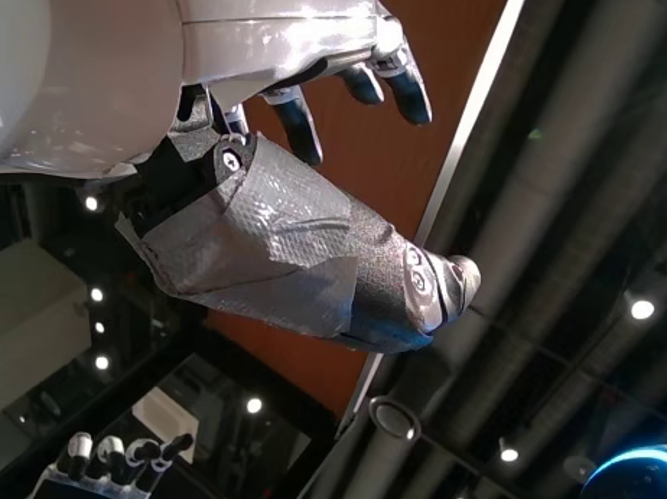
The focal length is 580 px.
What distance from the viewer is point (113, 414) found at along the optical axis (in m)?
0.815

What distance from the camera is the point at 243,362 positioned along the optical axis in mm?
916

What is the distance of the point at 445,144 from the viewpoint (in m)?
0.511

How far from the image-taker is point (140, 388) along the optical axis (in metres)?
0.849

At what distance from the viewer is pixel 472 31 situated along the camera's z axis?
0.451 meters
